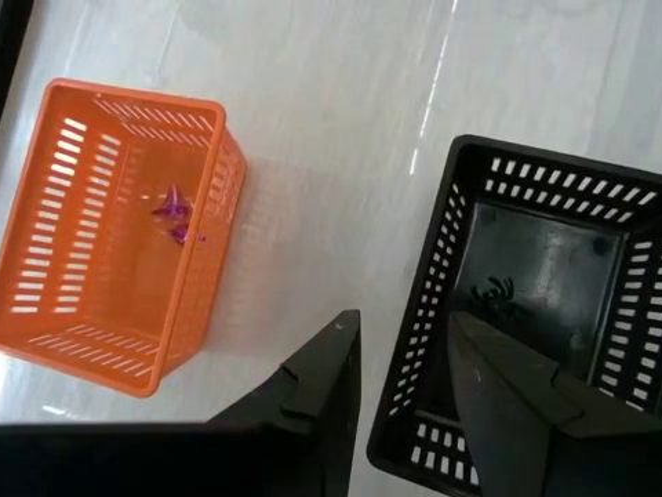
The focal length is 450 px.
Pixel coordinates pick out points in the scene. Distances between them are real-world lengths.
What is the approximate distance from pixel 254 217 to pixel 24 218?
12.6 centimetres

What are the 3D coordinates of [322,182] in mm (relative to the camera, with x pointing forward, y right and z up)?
(276, -5, 40)

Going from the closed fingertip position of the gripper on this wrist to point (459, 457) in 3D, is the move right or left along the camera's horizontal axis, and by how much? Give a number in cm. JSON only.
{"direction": "right", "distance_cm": 4.4}

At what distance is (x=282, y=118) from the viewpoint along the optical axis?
0.29 m

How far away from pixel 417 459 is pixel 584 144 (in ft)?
0.62

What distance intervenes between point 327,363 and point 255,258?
0.692 feet

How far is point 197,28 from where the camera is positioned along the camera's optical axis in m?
0.31

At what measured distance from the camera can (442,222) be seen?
0.20m

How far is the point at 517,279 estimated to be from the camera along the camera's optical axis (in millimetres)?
237

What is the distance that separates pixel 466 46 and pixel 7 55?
0.33m

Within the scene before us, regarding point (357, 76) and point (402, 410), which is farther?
point (357, 76)

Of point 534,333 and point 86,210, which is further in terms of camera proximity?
point 86,210

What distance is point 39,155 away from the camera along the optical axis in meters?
0.26

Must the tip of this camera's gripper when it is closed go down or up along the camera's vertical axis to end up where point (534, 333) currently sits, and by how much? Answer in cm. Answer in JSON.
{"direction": "down", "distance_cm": 2.5}

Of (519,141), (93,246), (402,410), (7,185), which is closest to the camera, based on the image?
(402,410)

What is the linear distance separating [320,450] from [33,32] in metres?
0.41

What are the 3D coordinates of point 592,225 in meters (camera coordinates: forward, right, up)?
(0.229, 0.140, 0.012)

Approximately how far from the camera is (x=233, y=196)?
0.28 metres

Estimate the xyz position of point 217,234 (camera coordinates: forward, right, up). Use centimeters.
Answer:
(26.3, -6.5, 0.8)

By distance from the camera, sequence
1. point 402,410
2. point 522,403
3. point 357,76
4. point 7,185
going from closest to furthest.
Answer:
1. point 522,403
2. point 402,410
3. point 357,76
4. point 7,185

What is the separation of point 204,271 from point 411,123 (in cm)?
14.8

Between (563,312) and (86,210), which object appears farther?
(86,210)

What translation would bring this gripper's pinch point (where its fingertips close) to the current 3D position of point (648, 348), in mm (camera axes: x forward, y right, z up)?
(78, 123, -24)

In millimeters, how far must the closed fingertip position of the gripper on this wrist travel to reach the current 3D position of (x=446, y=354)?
146

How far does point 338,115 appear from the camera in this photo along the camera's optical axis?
0.28 metres

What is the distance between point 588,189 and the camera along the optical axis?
0.20 meters

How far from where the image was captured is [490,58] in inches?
10.10
